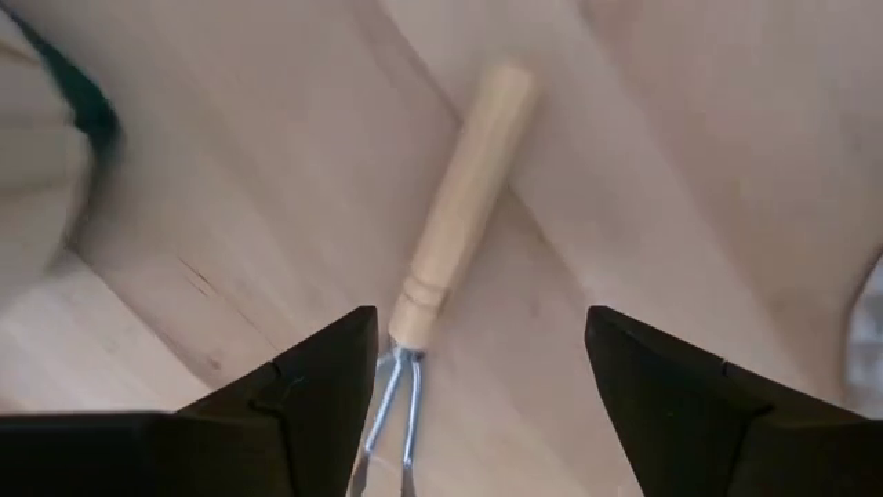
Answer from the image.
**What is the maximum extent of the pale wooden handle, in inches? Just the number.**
3.6

